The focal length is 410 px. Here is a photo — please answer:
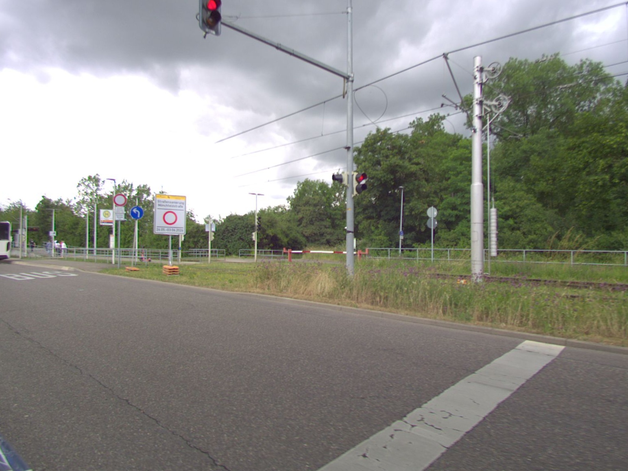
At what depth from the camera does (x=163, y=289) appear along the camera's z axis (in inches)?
472

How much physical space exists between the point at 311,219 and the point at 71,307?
53.1m

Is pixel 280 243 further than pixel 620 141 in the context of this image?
Yes

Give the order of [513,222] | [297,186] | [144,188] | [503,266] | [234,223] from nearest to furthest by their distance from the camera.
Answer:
[503,266], [513,222], [234,223], [144,188], [297,186]

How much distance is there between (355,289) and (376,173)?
23.3 metres

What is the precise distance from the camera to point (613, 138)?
2273cm

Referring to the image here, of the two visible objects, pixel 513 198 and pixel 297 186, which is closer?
pixel 513 198

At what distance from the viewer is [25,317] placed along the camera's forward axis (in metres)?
7.76

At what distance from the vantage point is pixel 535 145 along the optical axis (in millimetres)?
36474

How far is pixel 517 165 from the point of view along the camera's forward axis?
3453 centimetres

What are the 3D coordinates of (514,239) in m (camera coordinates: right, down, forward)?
(12.95, 0.24, 26.23)

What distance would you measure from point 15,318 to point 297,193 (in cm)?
6024

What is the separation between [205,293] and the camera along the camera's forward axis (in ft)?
35.8

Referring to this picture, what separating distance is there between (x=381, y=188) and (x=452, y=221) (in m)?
5.98

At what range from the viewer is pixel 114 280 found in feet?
48.7

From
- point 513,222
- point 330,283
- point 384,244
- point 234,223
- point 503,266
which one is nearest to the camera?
point 330,283

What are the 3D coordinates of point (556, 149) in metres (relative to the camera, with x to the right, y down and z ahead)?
(19.12, -6.63, 32.02)

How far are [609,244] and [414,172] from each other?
1314cm

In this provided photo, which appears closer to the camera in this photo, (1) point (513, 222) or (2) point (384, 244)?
(1) point (513, 222)

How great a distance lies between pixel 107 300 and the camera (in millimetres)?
9827

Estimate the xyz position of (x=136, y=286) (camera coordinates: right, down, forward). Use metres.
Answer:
(-5.64, 1.57, 12.91)

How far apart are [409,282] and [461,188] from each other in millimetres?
23796

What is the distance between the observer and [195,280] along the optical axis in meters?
14.2
